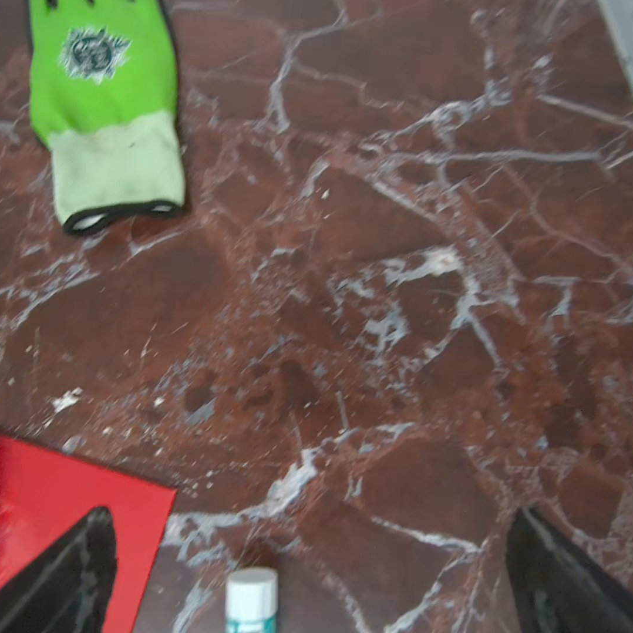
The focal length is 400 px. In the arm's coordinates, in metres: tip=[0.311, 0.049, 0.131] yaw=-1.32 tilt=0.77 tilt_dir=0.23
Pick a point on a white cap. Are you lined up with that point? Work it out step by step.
White cap: at (253, 584)
Spot straight below the gripper: (307, 471)
Gap right in the image: about -0.025 m
Gap up in the image: about -0.043 m
Image right, in the arm's axes = (cos(yaw), sin(yaw)) = (cos(-1.32), sin(-1.32)) = (0.248, -0.969)
Image up, in the arm's axes = (-sin(yaw), cos(yaw)) = (0.969, 0.248)
Move = gap right * image right + gap up * image up = -0.025 * (0.248, -0.969) + (-0.043) * (0.969, 0.248) = (-0.048, 0.014) m
Goal = tip + move = (0.311, 0.049) + (-0.048, 0.014) = (0.263, 0.063) m
Length of the move = sqrt((-0.048)^2 + 0.014^2) = 0.050 m
Lined up (within 0.02 m)? 0.050 >= 0.02, so no
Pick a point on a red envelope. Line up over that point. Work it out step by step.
Red envelope: at (26, 491)
Spot straight below the gripper: (307, 471)
Gap right in the image: about -0.147 m
Gap up in the image: about -0.010 m
Image right, in the arm's axes = (cos(yaw), sin(yaw)) = (cos(-1.32), sin(-1.32)) = (0.248, -0.969)
Image up, in the arm's axes = (-sin(yaw), cos(yaw)) = (0.969, 0.248)
Move = gap right * image right + gap up * image up = -0.147 * (0.248, -0.969) + (-0.010) * (0.969, 0.248) = (-0.046, 0.140) m
Goal = tip + move = (0.311, 0.049) + (-0.046, 0.140) = (0.265, 0.189) m
Length of the move = sqrt((-0.046)^2 + 0.140^2) = 0.147 m
Lined up before moving (within 0.02 m)? 0.147 >= 0.02, so no
